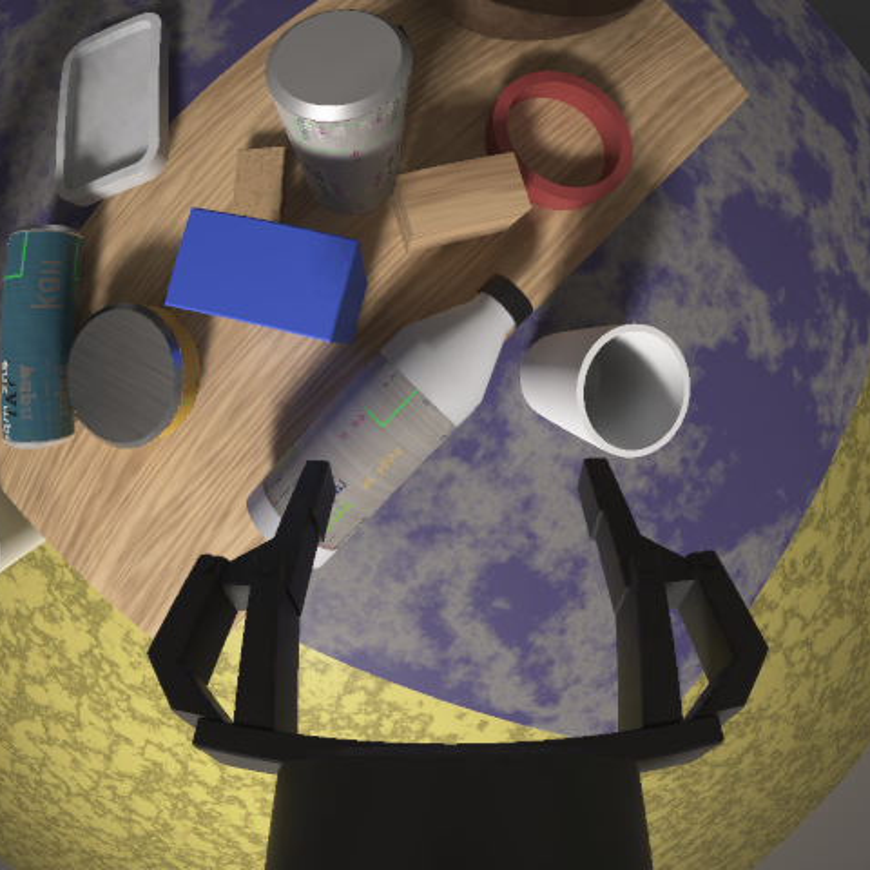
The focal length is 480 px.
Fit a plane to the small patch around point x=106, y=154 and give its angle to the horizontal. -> Around 0°.
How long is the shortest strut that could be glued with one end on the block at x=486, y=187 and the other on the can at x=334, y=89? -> Around 0.5 centimeters.
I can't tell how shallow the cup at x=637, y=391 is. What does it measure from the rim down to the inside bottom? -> Around 9.0 centimeters.
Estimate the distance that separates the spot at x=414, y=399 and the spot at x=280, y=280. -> Around 9.6 centimeters.
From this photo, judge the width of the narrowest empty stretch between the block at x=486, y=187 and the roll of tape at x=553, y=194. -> Around 0.7 centimeters.
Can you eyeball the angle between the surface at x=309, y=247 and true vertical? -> Around 90°.
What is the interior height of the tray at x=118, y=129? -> Around 1.0 centimeters.
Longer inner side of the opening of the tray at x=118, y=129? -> Around 12.4 centimeters.
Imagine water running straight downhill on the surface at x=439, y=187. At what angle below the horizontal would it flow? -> Around 0°.
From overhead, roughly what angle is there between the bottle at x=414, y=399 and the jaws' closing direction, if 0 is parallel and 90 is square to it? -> Around 45°.
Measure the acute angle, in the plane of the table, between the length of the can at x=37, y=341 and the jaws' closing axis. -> Around 84°.
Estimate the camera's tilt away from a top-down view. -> Around 13°.
